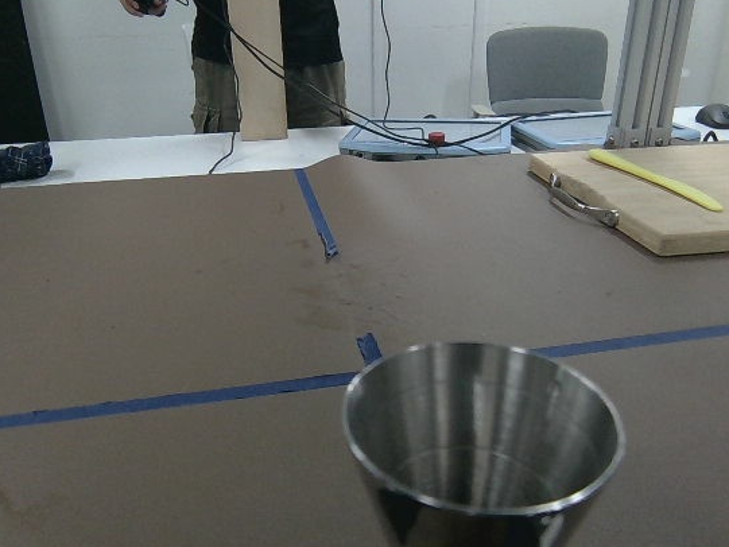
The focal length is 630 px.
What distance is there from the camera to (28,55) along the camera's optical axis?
215.1cm

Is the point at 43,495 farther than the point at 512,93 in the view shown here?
No

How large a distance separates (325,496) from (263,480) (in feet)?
0.091

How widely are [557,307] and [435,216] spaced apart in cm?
17.7

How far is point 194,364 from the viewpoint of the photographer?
33.8 centimetres

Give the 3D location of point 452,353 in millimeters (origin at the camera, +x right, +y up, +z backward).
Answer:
(19, -17, -136)

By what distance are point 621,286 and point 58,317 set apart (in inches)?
14.27

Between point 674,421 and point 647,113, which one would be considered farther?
point 647,113

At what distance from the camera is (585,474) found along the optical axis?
0.120 m

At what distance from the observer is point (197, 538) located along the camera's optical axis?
0.233m

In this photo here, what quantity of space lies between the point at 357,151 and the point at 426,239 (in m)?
0.624

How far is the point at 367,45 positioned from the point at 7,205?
2113 mm

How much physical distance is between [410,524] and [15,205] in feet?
1.936

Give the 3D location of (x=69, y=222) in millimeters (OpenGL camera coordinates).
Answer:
(-255, 44, -542)

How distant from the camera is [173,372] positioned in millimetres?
332

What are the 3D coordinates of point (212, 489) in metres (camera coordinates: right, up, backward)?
(-0.062, -0.088, -0.255)

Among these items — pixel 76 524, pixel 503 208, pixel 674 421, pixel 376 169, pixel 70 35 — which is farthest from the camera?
pixel 70 35

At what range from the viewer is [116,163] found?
1.111 metres

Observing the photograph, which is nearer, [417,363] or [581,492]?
[581,492]

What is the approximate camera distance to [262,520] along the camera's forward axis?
23.9 centimetres

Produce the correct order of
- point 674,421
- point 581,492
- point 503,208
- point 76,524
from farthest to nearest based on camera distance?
point 503,208 → point 674,421 → point 76,524 → point 581,492

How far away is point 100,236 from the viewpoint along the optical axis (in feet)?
1.678

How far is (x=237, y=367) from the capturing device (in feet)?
1.099
